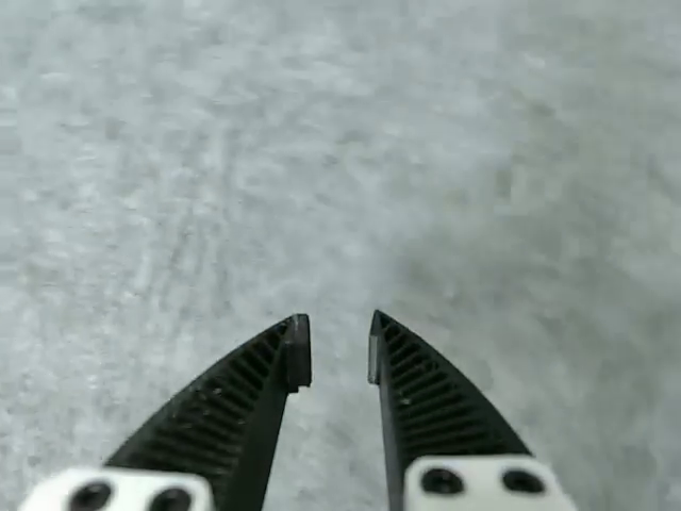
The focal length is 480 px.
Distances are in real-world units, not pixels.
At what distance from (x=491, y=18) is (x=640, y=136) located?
73 mm

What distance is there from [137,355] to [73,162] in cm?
7.7

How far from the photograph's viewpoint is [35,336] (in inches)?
7.29

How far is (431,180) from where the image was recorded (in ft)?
0.607

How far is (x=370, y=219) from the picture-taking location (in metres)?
0.185

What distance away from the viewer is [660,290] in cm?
18.7

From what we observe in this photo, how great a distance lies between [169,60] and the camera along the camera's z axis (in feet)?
0.601

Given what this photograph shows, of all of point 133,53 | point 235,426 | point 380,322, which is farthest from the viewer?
point 133,53

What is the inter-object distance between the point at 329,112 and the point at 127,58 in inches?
3.09

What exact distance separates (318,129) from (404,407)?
0.397 feet

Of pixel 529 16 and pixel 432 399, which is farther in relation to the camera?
pixel 529 16

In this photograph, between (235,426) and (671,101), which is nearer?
(235,426)

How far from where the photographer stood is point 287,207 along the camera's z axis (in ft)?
0.604

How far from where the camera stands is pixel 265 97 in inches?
7.24

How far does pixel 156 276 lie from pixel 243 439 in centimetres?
11.4

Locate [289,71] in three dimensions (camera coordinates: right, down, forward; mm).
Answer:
(-14, -67, 184)

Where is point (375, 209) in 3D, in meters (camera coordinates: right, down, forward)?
(0.018, -0.015, 0.185)

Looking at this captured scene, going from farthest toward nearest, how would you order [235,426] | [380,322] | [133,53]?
[133,53] > [380,322] > [235,426]

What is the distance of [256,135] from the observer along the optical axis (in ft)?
0.604

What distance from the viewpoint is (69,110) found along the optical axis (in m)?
0.184

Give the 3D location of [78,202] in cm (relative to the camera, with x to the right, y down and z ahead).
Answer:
(-9.5, -1.8, 18.4)

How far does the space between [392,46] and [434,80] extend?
21 millimetres
